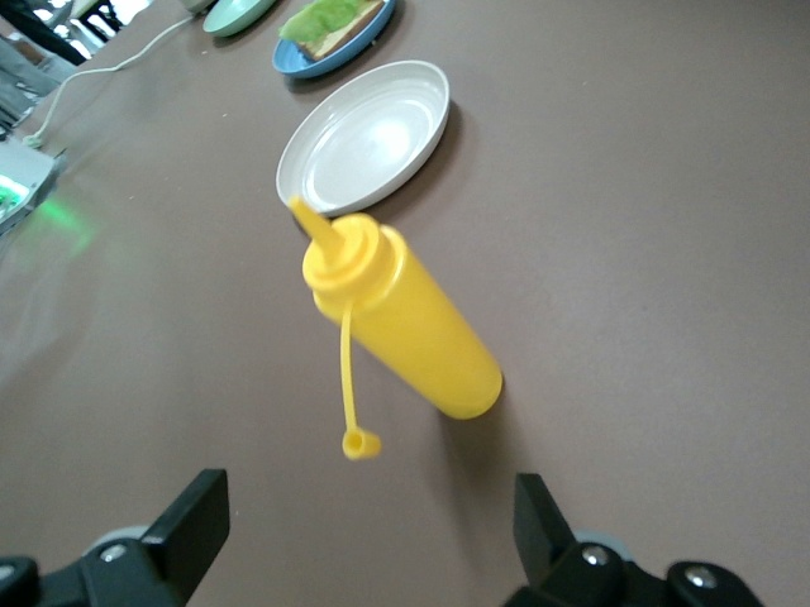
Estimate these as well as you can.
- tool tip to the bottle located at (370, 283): 0.075m.
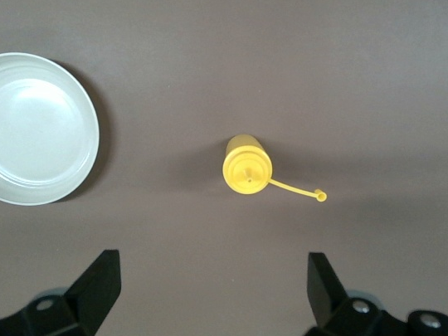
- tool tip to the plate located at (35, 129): 0.385m.
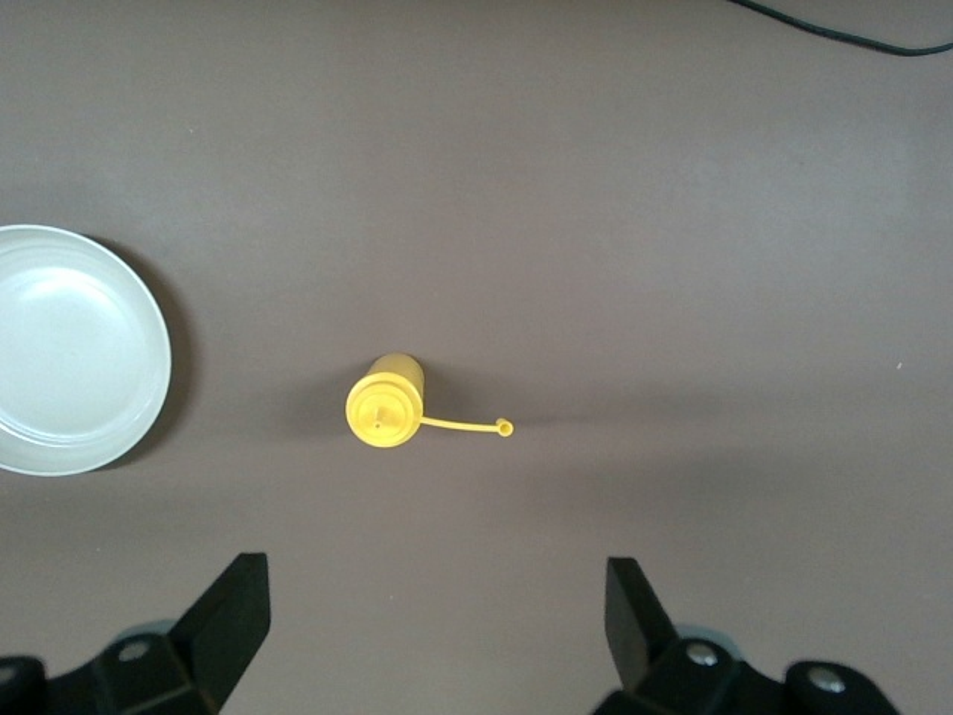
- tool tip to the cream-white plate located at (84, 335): 0.443m.
